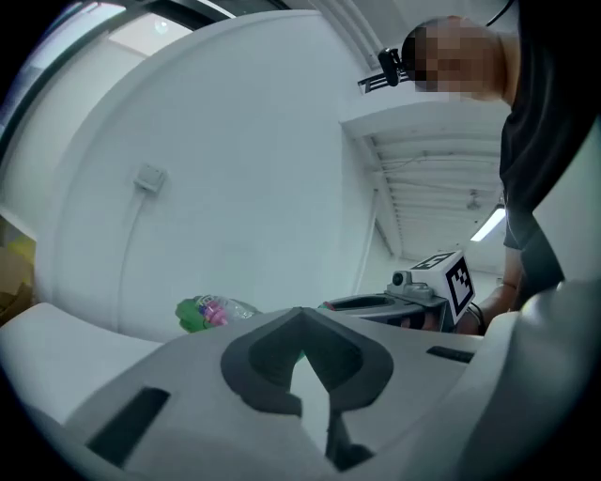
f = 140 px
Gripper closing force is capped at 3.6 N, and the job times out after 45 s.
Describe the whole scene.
A fisheye view looks out over dark gripper jaws toward a plain white wall with a small box and a cable on it. On the right, a person in a dark top, with a device strapped to the head, is beside a second device bearing black-and-white square markers. A crinkly green and pink item sits near the wall, and a lit ceiling light is visible behind the person.
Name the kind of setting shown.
An indoor room with white walls
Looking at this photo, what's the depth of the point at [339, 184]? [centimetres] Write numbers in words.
One hundred twelve centimetres.
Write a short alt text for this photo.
Fisheye gripper view of a person in a dark top beside a device with square markers in a white room.
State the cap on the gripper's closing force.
3.6 N
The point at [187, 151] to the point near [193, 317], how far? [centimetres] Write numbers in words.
Fifty-four centimetres.
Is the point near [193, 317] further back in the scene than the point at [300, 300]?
No.
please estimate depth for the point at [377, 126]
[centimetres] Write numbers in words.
Ninety-three centimetres.
